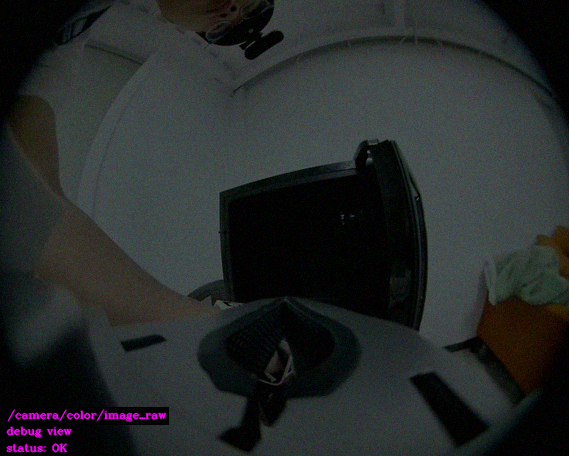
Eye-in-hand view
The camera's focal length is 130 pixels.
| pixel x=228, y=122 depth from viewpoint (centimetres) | 118.0 |
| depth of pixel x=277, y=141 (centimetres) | 97.0 |
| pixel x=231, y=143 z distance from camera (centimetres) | 116.8 |
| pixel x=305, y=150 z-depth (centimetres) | 87.9 |
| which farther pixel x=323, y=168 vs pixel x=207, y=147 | pixel x=207, y=147 |
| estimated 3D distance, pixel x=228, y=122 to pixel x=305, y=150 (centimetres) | 101.4 |
